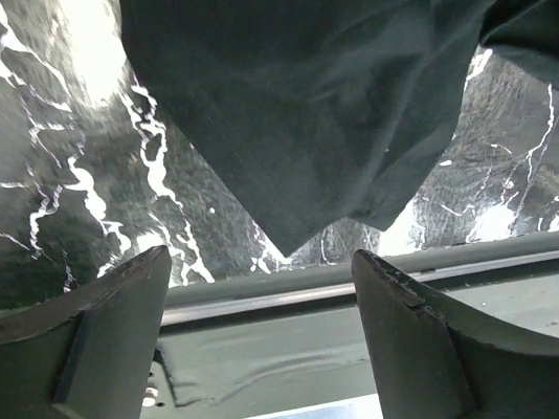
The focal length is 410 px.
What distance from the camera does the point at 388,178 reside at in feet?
0.712

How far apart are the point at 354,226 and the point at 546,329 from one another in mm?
223

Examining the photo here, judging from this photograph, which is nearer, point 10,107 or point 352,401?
point 10,107

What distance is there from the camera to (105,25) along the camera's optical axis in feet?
0.491

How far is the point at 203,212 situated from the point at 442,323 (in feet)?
0.488

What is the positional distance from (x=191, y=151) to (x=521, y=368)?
0.160 m

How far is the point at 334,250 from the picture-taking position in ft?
0.807

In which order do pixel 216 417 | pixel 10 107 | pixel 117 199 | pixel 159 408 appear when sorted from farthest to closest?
pixel 216 417 → pixel 159 408 → pixel 117 199 → pixel 10 107

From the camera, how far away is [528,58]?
0.609 feet

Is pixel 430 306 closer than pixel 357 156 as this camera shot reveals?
Yes

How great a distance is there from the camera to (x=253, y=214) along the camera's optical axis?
21.6 centimetres

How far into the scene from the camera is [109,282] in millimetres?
102

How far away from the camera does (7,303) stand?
0.221 metres

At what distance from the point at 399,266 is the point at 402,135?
0.340ft

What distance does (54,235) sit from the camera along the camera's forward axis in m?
0.201

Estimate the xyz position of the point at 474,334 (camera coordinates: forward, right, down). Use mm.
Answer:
(74, 35, 22)

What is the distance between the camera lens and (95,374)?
0.276 feet

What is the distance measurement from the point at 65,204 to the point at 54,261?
0.038 meters

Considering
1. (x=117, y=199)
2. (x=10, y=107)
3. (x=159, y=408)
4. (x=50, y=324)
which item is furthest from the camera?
(x=159, y=408)

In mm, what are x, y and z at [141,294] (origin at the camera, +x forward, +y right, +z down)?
(113, -39, 24)

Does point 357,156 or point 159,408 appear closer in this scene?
point 357,156

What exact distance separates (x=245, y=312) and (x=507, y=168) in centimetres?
18.1

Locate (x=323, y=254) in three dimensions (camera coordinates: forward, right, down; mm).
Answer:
(246, 26, 27)
